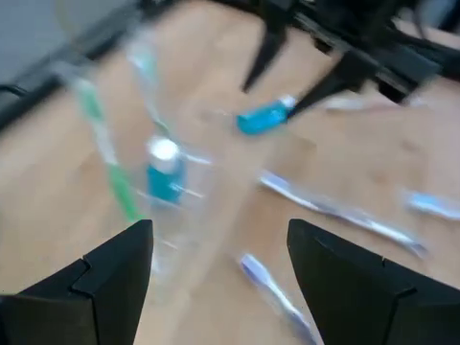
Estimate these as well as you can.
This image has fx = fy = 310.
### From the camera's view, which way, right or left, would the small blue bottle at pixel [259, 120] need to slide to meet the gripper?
left

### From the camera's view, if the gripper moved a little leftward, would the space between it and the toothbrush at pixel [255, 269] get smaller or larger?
larger

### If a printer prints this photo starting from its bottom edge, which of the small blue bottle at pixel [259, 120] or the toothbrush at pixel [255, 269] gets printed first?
the toothbrush

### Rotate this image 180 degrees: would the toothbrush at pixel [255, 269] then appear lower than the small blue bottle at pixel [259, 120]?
no

